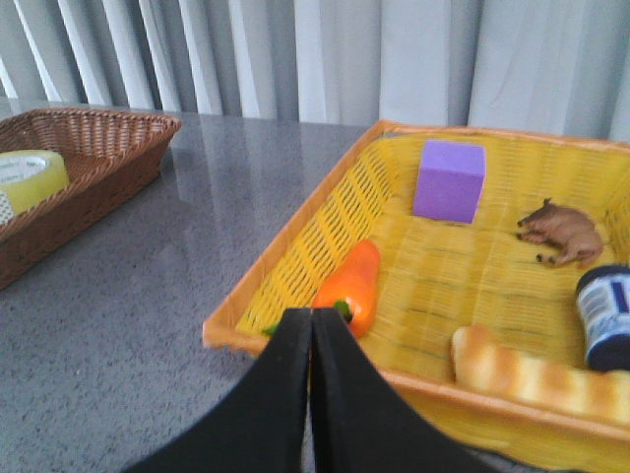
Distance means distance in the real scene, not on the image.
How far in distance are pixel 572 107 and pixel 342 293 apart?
520mm

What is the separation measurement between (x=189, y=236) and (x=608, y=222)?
1.376 ft

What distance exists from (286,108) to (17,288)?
1.747 ft

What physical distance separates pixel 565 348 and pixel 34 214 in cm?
43.7

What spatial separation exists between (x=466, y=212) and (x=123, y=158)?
362 mm

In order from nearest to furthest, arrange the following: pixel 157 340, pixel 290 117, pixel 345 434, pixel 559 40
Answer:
pixel 345 434 → pixel 157 340 → pixel 559 40 → pixel 290 117

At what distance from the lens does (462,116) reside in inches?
29.16

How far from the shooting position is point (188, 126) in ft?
2.599

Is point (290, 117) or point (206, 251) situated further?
point (290, 117)

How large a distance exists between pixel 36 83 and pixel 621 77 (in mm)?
1026

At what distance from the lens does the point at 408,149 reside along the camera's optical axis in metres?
0.555

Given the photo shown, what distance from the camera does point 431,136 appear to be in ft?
1.811

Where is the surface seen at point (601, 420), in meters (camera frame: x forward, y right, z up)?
(0.208, 0.123, -0.083)

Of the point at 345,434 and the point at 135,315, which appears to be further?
the point at 135,315

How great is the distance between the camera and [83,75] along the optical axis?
0.918 m

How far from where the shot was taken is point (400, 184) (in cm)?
55.1

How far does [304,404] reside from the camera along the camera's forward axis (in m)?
0.077

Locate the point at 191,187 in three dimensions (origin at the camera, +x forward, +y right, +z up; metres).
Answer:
(0.604, -0.150, 0.047)

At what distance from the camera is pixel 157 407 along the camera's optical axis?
1.061 ft

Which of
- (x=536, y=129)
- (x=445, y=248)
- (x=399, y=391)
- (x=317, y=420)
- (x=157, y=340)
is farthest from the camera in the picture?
(x=536, y=129)

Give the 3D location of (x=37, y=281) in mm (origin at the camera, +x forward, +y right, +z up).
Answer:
(448, -251, -51)

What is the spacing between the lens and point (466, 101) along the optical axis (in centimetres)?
72.9
